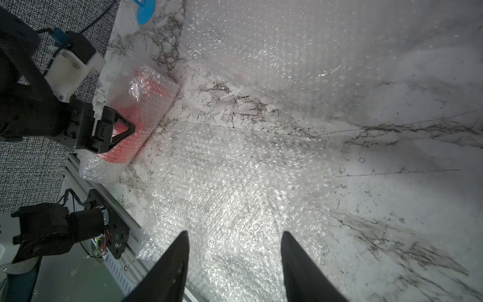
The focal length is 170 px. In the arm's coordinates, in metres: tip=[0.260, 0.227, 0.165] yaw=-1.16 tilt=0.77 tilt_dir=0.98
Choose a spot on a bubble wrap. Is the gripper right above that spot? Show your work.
Bubble wrap: at (239, 186)
Spot straight below the gripper: (288, 205)
Offset right in the picture ≈ -0.076 m
Offset up in the picture ≈ 0.021 m
Picture right, in the arm's axes = (cos(yaw), sin(yaw)) = (cos(-1.16), sin(-1.16)) = (0.399, -0.917)
Picture up, in the arm's axes = (-sin(yaw), cos(yaw)) = (0.917, 0.399)
Move = offset right × picture right + offset up × picture up = -0.076 × (0.399, -0.917) + 0.021 × (0.917, 0.399) = (-0.011, 0.078) m
Goal = tip + move = (0.260, 0.227) + (-0.011, 0.078) = (0.249, 0.305) m
Length of the move = √((-0.011)² + 0.078²) = 0.079 m
Lined up (within 0.02 m)? 0.079 ≥ 0.02, so no
